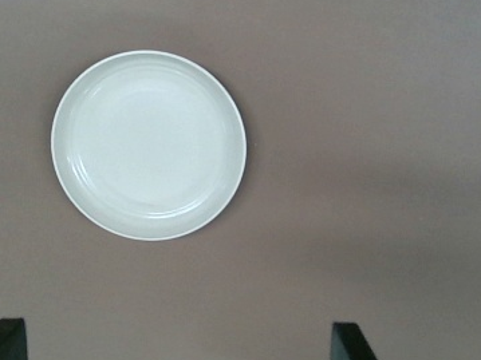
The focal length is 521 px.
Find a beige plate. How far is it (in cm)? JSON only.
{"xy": [149, 145], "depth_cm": 54.9}
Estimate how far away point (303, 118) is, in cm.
54.3
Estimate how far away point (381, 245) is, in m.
0.57
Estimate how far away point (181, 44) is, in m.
0.53
